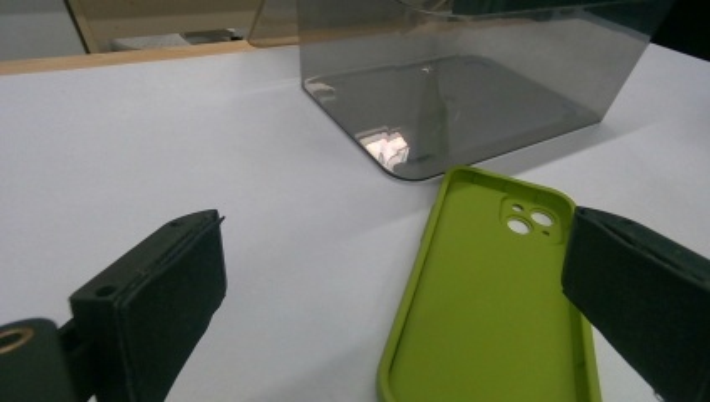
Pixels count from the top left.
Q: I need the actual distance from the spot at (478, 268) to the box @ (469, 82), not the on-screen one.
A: 100 mm
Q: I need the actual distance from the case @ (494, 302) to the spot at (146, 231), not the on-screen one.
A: 174 mm
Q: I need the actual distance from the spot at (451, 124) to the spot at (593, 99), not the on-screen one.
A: 147 mm
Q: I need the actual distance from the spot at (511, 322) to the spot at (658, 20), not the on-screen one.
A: 252 mm
